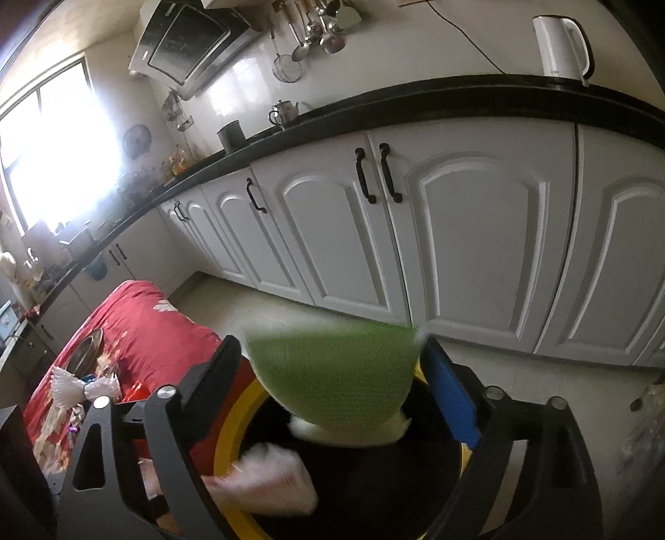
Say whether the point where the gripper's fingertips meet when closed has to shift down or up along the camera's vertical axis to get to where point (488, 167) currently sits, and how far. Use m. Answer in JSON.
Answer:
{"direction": "up", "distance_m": 0.214}

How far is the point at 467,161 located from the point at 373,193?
0.707 ft

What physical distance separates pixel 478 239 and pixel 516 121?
0.248m

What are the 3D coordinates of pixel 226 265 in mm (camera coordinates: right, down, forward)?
(-569, -41, 1307)

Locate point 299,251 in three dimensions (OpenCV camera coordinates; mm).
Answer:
(-100, -69, 819)

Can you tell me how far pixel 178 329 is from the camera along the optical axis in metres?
0.337

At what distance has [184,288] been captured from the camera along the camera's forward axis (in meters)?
1.633

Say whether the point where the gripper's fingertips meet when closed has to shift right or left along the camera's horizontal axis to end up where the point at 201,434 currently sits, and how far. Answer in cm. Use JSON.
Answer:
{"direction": "left", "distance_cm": 4.4}

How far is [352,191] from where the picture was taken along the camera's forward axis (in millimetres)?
548

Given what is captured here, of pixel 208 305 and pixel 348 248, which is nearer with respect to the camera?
pixel 348 248

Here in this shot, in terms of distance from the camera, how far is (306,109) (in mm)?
1032

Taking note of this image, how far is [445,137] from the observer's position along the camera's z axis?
35.2 centimetres

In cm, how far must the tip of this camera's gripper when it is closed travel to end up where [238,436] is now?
20.8

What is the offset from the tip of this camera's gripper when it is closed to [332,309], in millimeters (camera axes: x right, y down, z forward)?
(6, 99, 814)

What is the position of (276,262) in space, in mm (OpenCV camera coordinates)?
(-206, -41, 951)

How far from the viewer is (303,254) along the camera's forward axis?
2.685ft

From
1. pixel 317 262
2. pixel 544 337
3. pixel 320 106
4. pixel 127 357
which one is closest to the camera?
pixel 127 357

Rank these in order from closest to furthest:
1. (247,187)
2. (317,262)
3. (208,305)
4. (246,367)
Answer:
(246,367) < (247,187) < (317,262) < (208,305)

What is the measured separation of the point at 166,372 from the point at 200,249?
1283 millimetres

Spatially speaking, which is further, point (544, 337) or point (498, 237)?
point (544, 337)

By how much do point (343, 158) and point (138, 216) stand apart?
155.8 cm

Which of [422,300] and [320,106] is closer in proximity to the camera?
[422,300]

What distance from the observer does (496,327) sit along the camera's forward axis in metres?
0.548

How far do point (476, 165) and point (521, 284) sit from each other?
0.276m

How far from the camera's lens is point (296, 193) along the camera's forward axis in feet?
2.121

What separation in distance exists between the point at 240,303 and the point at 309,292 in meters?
0.545

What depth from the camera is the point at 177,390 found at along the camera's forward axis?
67mm
